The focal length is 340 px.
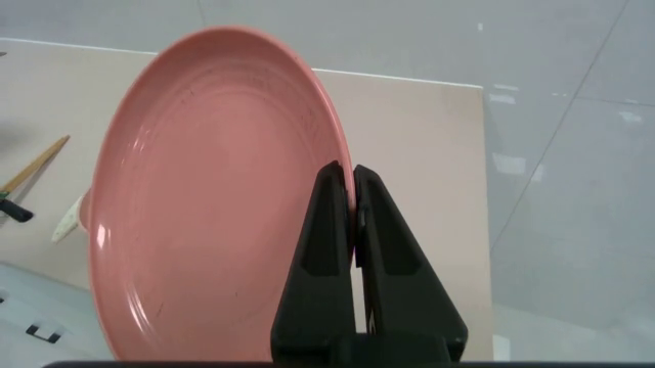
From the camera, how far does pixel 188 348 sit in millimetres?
159

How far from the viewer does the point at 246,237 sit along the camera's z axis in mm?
158

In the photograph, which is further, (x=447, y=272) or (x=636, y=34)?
(x=636, y=34)

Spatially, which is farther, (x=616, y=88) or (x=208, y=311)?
(x=616, y=88)

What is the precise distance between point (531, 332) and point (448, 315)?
124.1cm

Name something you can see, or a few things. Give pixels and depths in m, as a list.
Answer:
- plate [214,204]: 0.168 m

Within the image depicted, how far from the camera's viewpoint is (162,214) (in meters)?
0.182

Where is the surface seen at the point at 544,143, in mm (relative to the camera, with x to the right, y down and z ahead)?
(472, -86, 706)

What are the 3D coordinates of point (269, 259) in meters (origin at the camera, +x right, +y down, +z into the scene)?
(-0.024, 0.034, 0.149)

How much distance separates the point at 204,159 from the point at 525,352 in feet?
3.907

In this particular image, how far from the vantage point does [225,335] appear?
152 millimetres

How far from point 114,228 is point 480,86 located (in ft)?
2.230

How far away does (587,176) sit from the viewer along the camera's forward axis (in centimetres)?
72.6

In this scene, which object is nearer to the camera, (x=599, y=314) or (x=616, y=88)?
(x=616, y=88)

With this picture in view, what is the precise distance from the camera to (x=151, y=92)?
17.2cm

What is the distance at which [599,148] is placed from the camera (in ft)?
2.213

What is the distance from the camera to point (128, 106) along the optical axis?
0.174 meters

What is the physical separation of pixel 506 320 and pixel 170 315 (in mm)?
1196
